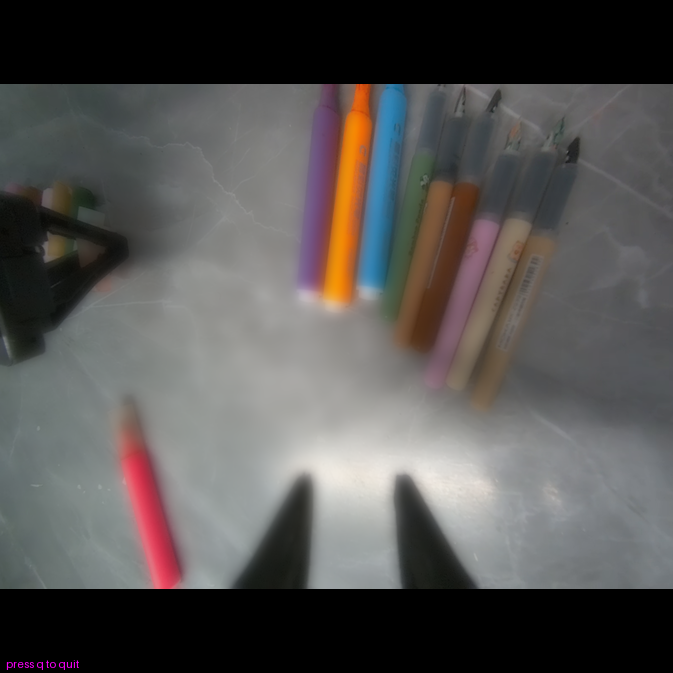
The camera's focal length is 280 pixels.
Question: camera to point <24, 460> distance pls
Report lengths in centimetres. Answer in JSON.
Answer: {"estimate_cm": 29.2}

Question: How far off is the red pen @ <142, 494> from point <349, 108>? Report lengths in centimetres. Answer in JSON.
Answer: {"estimate_cm": 28.2}

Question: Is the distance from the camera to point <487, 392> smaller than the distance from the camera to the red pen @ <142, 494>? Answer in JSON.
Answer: {"estimate": true}

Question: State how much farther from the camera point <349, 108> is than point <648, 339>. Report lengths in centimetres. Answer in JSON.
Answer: {"estimate_cm": 4.2}

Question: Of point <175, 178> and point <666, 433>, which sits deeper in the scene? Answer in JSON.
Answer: {"estimate": "point <175, 178>"}

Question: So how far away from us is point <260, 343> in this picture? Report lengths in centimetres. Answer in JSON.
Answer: {"estimate_cm": 18.9}

